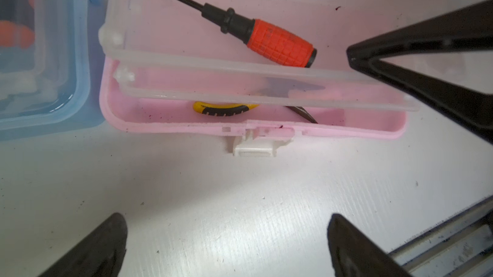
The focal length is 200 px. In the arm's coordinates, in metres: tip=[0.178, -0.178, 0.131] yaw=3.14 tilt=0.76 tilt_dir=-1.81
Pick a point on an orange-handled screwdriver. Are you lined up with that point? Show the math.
Orange-handled screwdriver: at (252, 32)
Spot straight below the gripper: (202, 194)
Gap right in the picture: about 0.025 m
Gap up in the picture: about 0.115 m
Picture right, in the arm's axes = (cos(yaw), sin(yaw)) = (cos(3.14), sin(3.14)) = (-1.000, 0.002)
Picture up, in the arm's axes = (-sin(yaw), cos(yaw)) = (-0.002, -1.000)
Move = gap right * picture right + gap up * picture up = 0.025 * (-1.000, 0.002) + 0.115 * (-0.002, -1.000) = (-0.025, -0.115) m
Target = tip + move = (0.178, -0.178) + (-0.025, -0.115) = (0.153, -0.293) m
Length of the move = sqrt((-0.025)^2 + (-0.115)^2) = 0.118 m
Lined up (within 0.02 m)? 0.118 >= 0.02, so no
